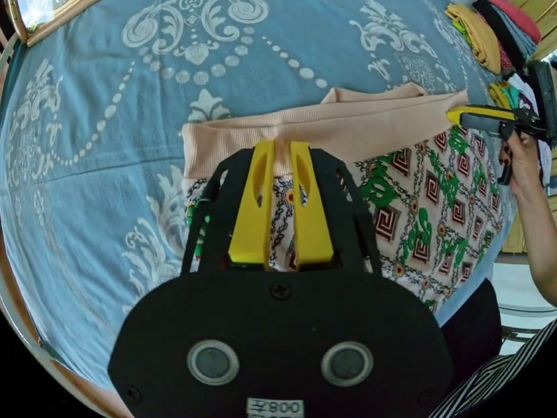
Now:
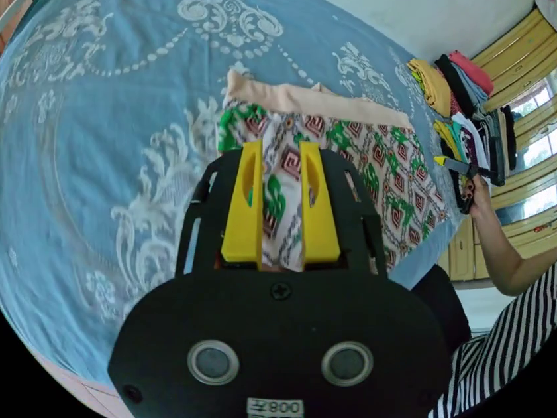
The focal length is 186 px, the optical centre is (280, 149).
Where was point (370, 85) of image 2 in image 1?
[411, 58]
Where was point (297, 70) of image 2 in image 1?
[298, 70]
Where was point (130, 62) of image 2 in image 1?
[84, 140]
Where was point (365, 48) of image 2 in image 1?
[392, 1]
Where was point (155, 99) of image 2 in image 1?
[116, 186]
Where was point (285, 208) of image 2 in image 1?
hidden
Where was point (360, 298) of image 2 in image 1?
on the gripper
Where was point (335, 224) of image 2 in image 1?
on the gripper
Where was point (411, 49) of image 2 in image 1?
out of view
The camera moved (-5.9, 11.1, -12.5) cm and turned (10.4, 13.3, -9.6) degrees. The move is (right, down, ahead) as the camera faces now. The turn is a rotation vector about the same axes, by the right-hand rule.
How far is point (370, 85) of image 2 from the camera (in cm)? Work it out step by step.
In image 1: (411, 58)
Lens distortion: too large to triangulate
Depth by eye ≈ 52.5 cm
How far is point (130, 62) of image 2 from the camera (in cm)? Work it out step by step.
In image 1: (84, 140)
Lens distortion: too large to triangulate
Depth by eye ≈ 23.7 cm
